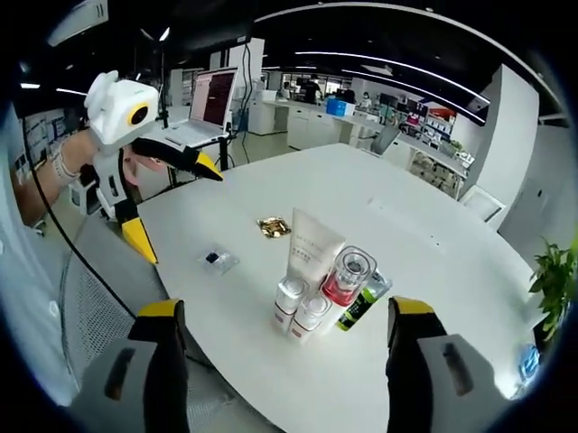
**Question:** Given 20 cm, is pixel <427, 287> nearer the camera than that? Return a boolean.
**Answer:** False

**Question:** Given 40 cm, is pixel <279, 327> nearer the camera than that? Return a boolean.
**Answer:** True

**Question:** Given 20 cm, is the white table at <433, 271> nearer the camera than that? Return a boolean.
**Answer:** False

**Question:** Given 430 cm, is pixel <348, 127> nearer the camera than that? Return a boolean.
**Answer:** True

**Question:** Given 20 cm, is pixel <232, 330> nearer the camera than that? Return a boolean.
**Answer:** False

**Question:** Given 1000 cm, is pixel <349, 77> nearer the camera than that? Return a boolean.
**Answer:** True

